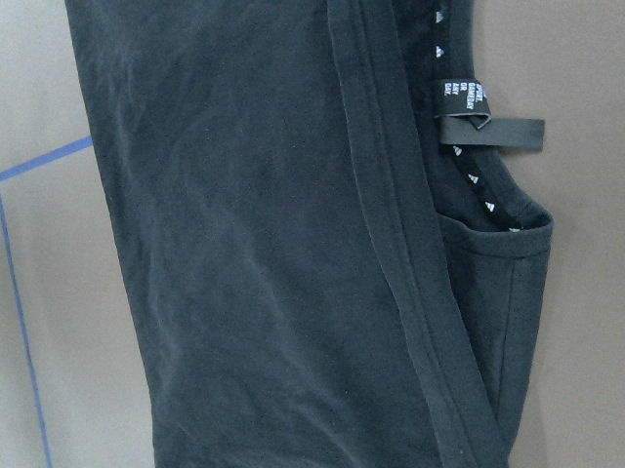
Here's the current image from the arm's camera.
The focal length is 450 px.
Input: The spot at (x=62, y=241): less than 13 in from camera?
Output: no
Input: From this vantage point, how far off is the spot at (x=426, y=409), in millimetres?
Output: around 289 mm
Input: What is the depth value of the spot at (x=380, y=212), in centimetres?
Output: around 26.8 cm
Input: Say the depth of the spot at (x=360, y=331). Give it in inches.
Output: around 12.1 in
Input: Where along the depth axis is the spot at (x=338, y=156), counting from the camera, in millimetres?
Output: around 302 mm
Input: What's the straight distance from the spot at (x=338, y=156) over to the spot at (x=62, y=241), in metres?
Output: around 0.324 m
